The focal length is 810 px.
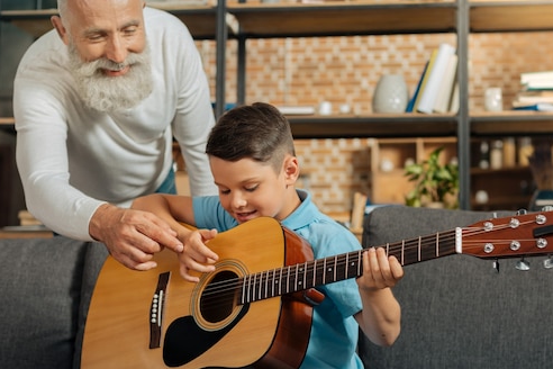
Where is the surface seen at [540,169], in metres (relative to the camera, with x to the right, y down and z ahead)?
(1.41, -0.08, 4.29)

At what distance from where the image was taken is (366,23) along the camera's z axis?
3.50m

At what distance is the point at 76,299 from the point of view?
2.02m

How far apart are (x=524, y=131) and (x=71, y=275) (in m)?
2.21

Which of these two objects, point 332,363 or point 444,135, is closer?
point 332,363

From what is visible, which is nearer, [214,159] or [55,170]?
[214,159]

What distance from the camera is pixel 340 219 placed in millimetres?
3967

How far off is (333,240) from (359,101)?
21.4ft

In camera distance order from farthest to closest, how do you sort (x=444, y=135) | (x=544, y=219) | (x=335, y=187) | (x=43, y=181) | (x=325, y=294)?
(x=335, y=187) > (x=444, y=135) > (x=43, y=181) > (x=325, y=294) > (x=544, y=219)

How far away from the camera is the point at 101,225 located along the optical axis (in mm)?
1651

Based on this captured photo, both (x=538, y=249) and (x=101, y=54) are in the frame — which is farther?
(x=101, y=54)

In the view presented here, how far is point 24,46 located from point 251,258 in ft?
17.9

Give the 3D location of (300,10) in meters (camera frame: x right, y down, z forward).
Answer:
(0.10, -0.71, 3.32)

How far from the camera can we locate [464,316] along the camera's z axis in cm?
173

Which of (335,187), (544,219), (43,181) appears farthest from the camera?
(335,187)

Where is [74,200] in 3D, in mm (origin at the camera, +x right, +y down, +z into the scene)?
(-441, 36, 1779)

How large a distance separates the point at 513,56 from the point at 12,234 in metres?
5.85

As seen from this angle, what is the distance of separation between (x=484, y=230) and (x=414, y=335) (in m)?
0.62

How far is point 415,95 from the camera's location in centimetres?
331

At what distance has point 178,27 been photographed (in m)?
2.27

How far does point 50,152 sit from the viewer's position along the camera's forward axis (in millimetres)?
1953

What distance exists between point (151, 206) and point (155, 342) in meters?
0.37

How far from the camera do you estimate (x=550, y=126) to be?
3.39 meters
